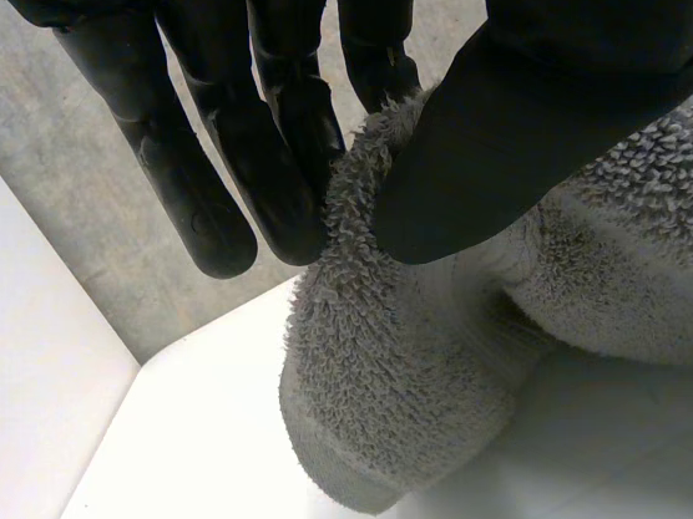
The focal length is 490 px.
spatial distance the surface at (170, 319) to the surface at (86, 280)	121 millimeters
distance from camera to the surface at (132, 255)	674 millimeters
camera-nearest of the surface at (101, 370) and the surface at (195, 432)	the surface at (195, 432)
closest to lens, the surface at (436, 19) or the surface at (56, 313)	the surface at (56, 313)
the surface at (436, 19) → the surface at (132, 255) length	526 millimeters
